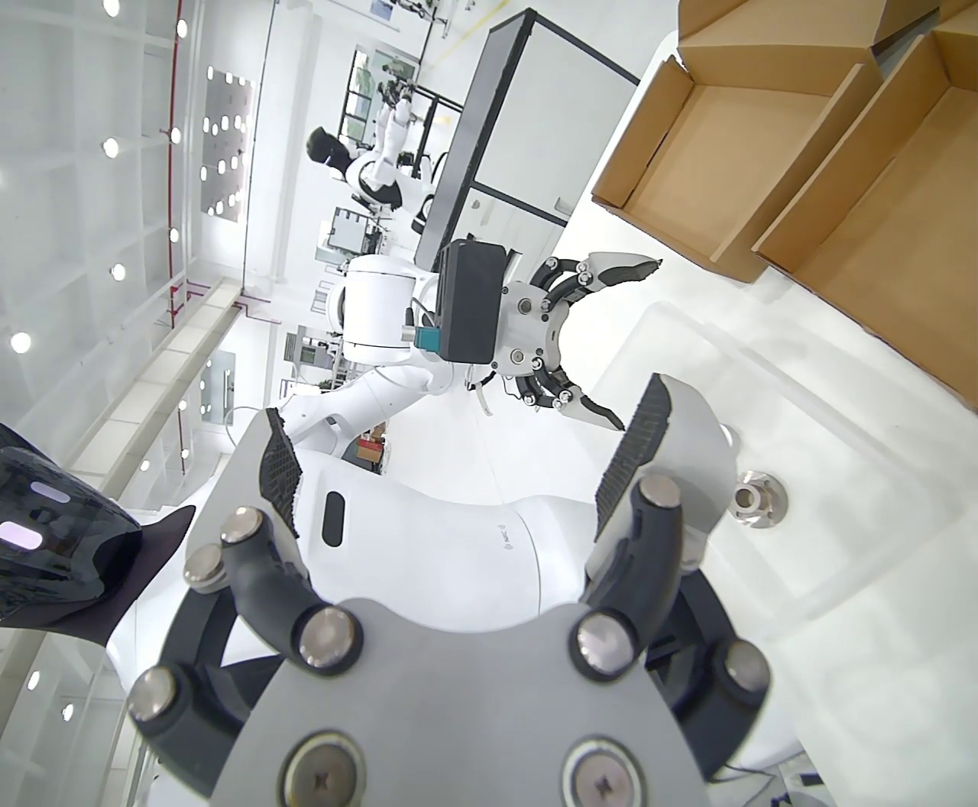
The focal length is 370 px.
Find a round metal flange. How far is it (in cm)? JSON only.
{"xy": [759, 505], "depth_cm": 32.9}
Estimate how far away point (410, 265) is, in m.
0.337
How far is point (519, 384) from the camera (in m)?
0.298
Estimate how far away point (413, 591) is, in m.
0.388
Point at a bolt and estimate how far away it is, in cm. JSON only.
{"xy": [154, 690], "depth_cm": 5.6}
